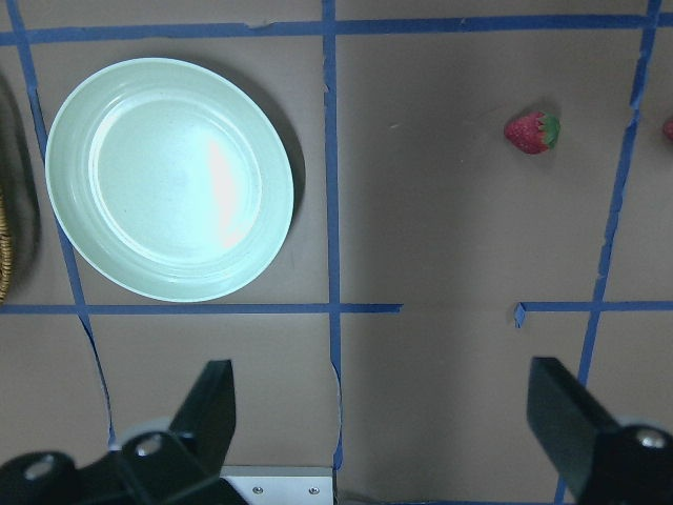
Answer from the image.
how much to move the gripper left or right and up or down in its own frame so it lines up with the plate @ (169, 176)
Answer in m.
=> Move the gripper 0.163m left and 0.047m up.
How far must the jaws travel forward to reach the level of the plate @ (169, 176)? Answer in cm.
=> 26.0cm in the pointing direction.
